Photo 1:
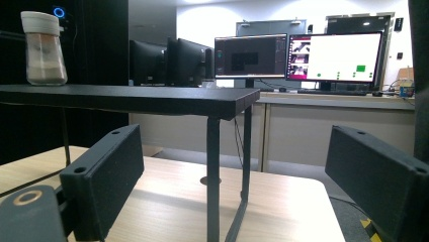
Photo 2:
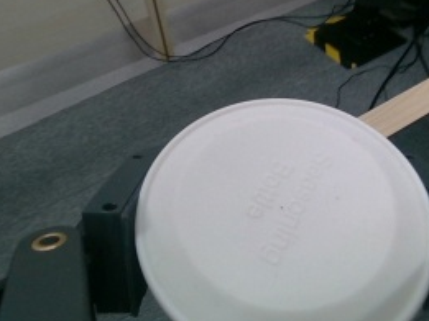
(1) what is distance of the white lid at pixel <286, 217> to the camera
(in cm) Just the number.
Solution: 7.8
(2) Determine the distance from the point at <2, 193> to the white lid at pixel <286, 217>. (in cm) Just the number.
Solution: 150.0
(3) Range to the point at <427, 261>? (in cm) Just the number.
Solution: 7.0
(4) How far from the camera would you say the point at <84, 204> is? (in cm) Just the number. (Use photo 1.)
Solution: 6.2
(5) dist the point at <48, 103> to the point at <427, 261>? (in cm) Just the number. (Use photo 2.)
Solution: 171.1
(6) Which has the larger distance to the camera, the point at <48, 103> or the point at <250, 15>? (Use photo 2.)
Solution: point at <250, 15>
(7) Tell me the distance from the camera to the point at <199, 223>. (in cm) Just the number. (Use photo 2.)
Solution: 7.9
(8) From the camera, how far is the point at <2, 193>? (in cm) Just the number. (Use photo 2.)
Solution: 134.9
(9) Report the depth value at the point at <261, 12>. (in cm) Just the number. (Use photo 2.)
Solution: 190.7
